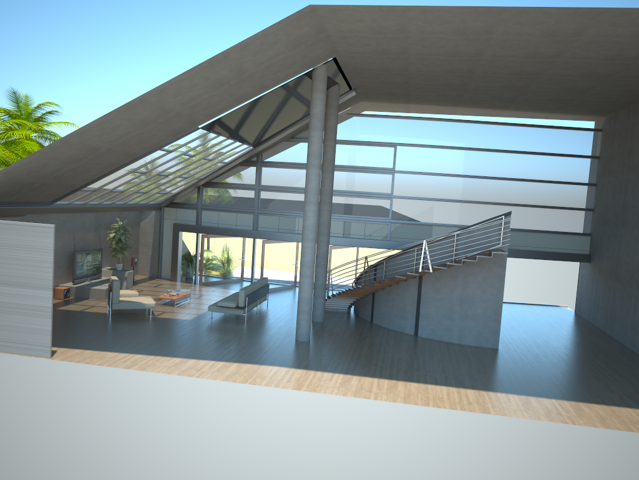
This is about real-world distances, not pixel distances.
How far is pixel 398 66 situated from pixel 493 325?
716cm

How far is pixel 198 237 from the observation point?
2149 cm

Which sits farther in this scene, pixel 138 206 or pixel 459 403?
pixel 138 206

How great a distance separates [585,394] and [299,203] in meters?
11.8

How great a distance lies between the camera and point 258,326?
15323mm

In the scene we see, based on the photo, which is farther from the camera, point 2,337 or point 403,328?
point 403,328

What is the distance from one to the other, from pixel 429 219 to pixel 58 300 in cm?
1252

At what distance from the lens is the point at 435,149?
19645 millimetres

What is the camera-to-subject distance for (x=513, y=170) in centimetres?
1972

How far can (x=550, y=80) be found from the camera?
47.7ft

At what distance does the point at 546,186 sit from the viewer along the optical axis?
1975 cm

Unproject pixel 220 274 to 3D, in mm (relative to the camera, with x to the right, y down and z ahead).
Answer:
(-3905, 1343, 21847)

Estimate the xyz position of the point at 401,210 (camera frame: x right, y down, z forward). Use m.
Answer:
(2.95, -1.06, 19.88)

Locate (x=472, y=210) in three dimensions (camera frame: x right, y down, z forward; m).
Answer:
(5.49, -1.06, 19.82)

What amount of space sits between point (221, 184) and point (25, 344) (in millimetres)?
10802

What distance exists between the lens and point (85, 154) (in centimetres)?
1248

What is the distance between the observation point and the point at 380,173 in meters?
19.8

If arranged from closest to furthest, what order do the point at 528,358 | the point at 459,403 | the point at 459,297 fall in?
1. the point at 459,403
2. the point at 528,358
3. the point at 459,297

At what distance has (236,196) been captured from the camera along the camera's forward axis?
2095cm

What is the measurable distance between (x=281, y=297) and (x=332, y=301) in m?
2.95

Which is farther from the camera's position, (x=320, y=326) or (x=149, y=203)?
(x=149, y=203)

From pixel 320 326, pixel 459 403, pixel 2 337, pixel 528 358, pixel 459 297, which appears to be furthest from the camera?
pixel 320 326

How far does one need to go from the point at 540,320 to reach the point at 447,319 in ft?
18.3
